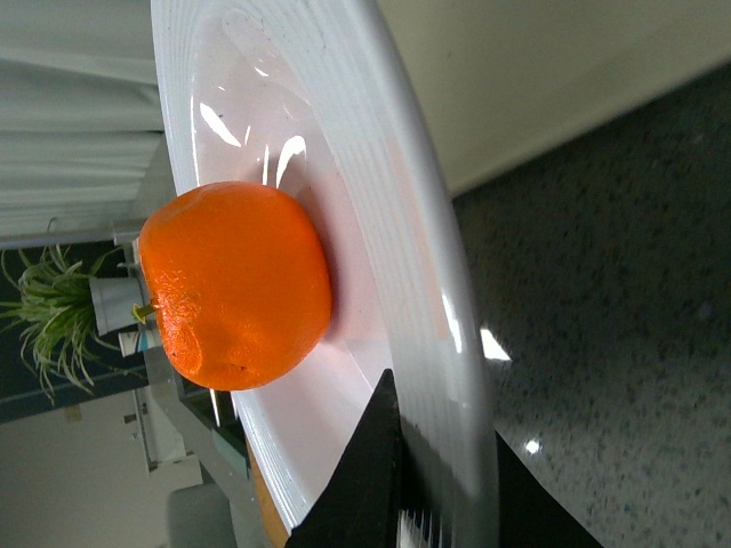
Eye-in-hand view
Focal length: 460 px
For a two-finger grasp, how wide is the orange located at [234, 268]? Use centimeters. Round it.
Close to 5 cm.
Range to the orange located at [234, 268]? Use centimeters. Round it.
It's about 13 cm away.
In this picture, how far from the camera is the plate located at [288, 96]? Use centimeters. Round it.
Estimated at 14 cm.
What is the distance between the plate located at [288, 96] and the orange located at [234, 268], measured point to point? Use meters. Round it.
~0.06 m
